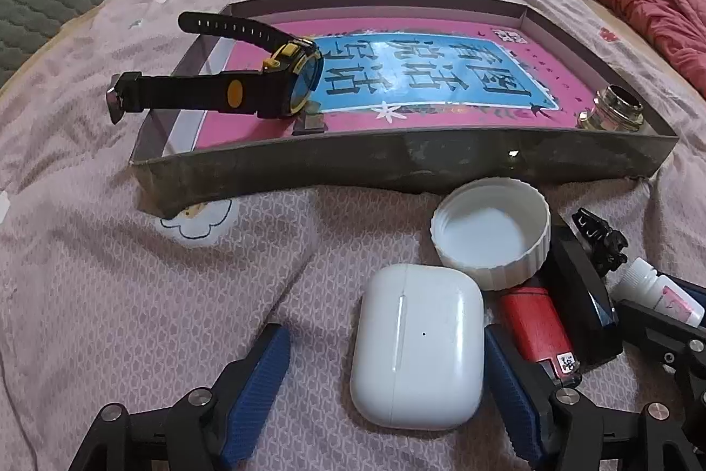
> Which of the white earbud case near (x=419, y=346) and the white jar lid near (x=492, y=238) is at the greater distance from the camera?
The white jar lid.
> Can I get the width of the white earbud case near (x=419, y=346)? Roughly is fine.
About 4 cm.
> So how far is the metal fitting near (x=614, y=108) from the white earbud case near (x=419, y=346)? Roughly is fine.
About 18 cm.
> What distance is the black clip near (x=600, y=238) from the camera at? Roughly is fine.
About 14 cm.
> What's the as-the-crow-flies distance from the black box near (x=582, y=298) to the red lighter near (x=539, y=330)? Roughly is fine.
About 2 cm.
> Need depth of the red lighter near (x=539, y=330) from the camera. Roughly is fine.
About 11 cm.
> Which of the metal fitting near (x=614, y=108) and the black box near (x=582, y=298) is at the front, depth-wise?
The black box.
